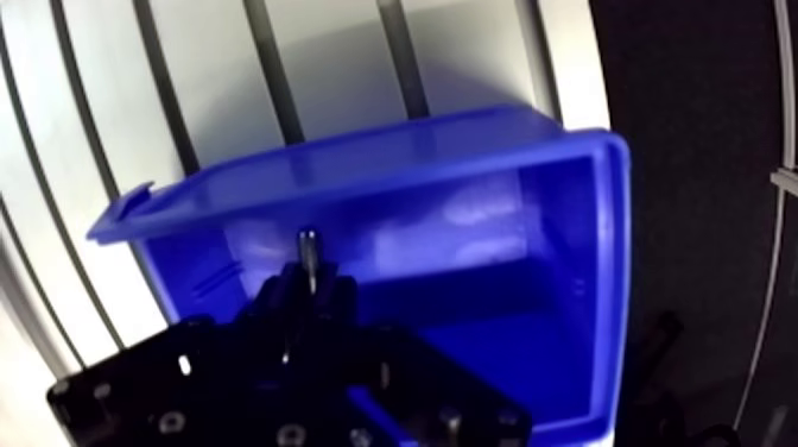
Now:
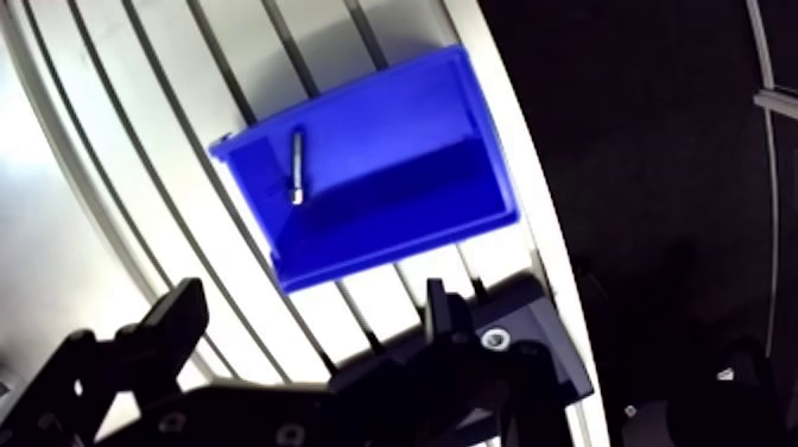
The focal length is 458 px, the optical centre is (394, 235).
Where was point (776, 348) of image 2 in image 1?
[742, 427]
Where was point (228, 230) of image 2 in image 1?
[149, 312]
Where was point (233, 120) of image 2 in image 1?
[164, 161]
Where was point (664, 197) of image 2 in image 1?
[661, 266]
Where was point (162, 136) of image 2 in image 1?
[67, 161]
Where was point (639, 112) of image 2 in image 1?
[653, 174]
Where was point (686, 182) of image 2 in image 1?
[687, 253]
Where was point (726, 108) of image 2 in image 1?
[741, 183]
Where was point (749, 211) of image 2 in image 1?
[744, 290]
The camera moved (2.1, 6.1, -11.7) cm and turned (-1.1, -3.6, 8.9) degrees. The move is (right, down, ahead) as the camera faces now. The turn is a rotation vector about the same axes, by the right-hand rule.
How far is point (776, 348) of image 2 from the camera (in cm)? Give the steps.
In image 1: (742, 427)
Lens distortion: too large to triangulate
Estimated depth: about 150.7 cm
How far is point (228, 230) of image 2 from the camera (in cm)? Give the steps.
In image 1: (149, 312)
Lens distortion: too large to triangulate
Estimated depth: about 34.4 cm
